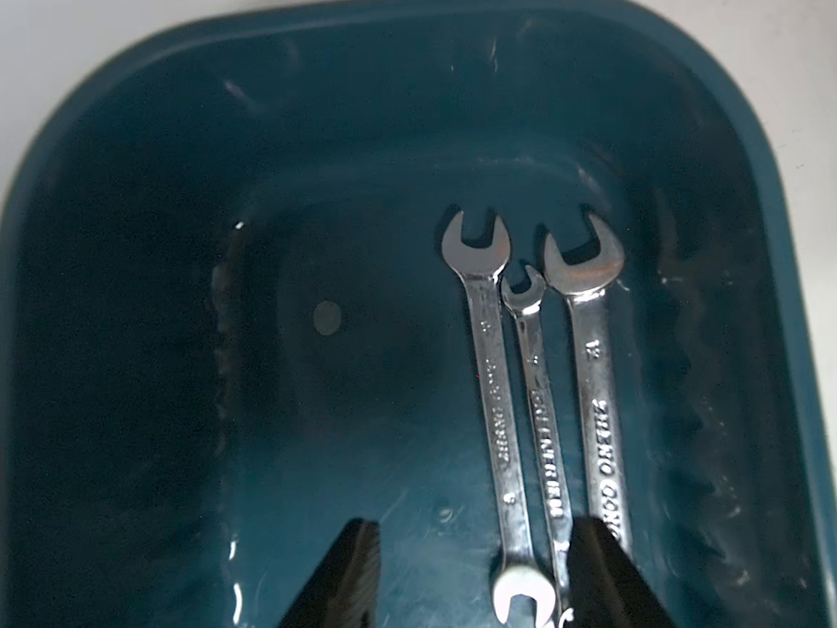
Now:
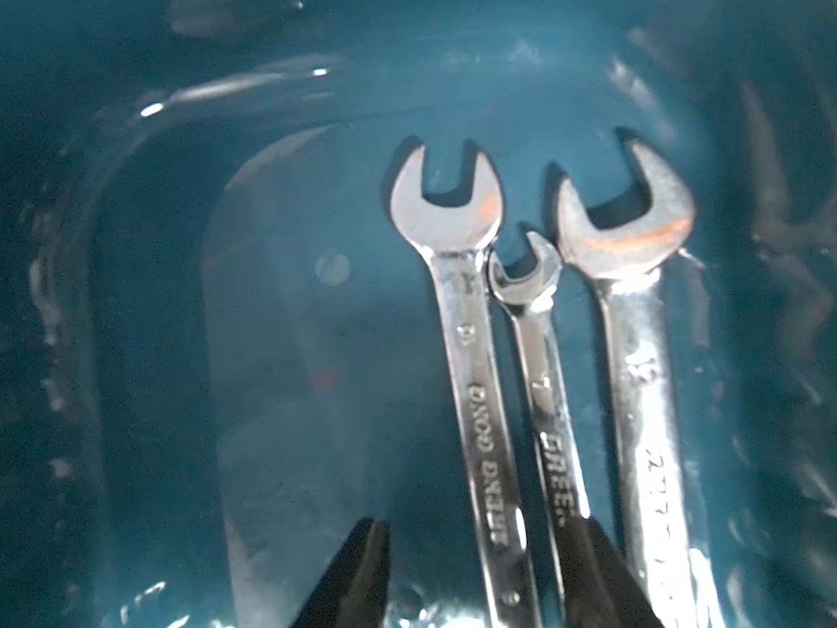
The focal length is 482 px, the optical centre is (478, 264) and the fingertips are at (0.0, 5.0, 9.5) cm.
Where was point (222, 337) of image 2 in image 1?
[326, 327]
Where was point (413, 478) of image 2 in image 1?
[449, 418]
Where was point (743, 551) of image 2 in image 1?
[653, 465]
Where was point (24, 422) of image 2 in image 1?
[202, 378]
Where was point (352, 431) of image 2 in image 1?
[409, 389]
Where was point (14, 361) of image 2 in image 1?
[198, 336]
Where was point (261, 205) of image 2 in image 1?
[355, 244]
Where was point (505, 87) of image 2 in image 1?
[511, 176]
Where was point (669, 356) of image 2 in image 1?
[610, 343]
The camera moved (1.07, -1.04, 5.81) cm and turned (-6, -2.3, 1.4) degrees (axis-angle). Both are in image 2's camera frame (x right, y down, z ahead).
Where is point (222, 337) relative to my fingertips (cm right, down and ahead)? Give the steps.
In image 1: (326, 327)
Lens distortion: small
With the camera's turn undone = (326, 327) rotated by (6, 2.3, -1.4) degrees = (349, 279)
Parallax in x = 349 - 222 = 127 px
Pixels from centre = 349 - 478 = -129 px
Depth = (focal length · move right - pixels from centre · move ahead) / parallax = (482 · 1.07 - (-129) · 5.81) / 127 = (515.74 - (-749.49)) / 127 = 1265.23 / 127 = 10.0 cm
Right of the camera = (x - centre x) · depth / focal length = (222 - 478) · 10.0 / 482 = -5.3 cm
Down from the camera = (y - centre y) · depth / focal length = (337 - 264) · 10.0 / 482 = 1.5 cm
From the fingertips = (right, down, depth) - fingertips = (-5.3, 1.5, 10.0) - (0.0, 5.0, 9.5) = (-5.3, -3.5, 0.5) cm
Is that point where the fingertips would close? no
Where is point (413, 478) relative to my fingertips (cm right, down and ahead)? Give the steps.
In image 1: (449, 418)
Lens distortion: small
With the camera's turn undone = (449, 418) rotated by (6, 2.3, -1.4) degrees = (472, 364)
Parallax in y = 364 - 478 = -114 px
Pixels from centre = 364 - 264 = 100 px
Depth = (focal length · move down - pixels from centre · move ahead) / parallax = (482 · (-1.04) - 100 · 5.81) / (-114) = (-501.28 - 581) / (-114) = -1082.28 / (-114) = 9.5 cm
Right of the camera ≈ -1.3 cm
Down from the camera ≈ 3.9 cm
From the fingertips = (right, down, depth) - fingertips = (-1.3, 3.9, 9.5) - (0.0, 5.0, 9.5) = (-1.3, -1.1, 0.0) cm
Is that point where the fingertips would close? maybe
